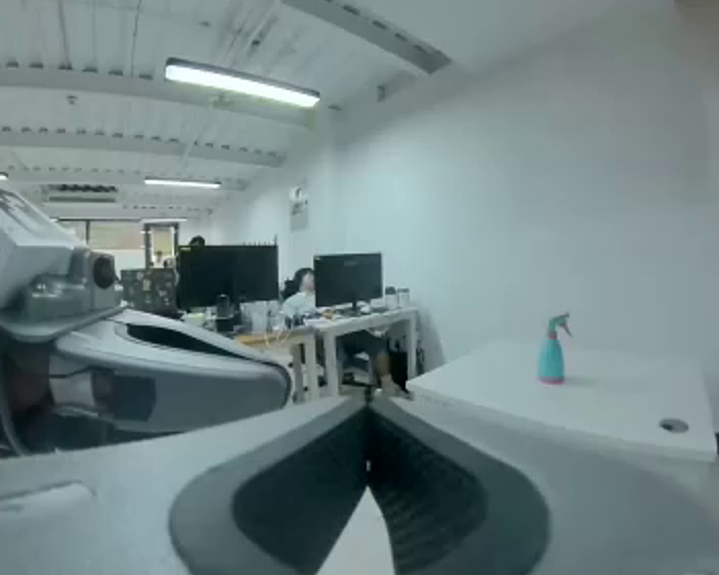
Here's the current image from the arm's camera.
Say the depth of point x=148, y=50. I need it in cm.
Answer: 174.0 cm.
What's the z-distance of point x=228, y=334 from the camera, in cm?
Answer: 157.0 cm from the camera.
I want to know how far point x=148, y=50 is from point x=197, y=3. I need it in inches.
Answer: Just about 27.6 in.
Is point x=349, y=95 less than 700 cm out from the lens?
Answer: yes
